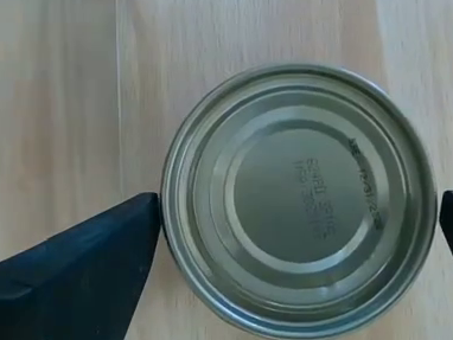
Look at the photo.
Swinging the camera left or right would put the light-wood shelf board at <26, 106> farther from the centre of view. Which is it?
right
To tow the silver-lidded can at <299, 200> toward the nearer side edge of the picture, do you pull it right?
yes
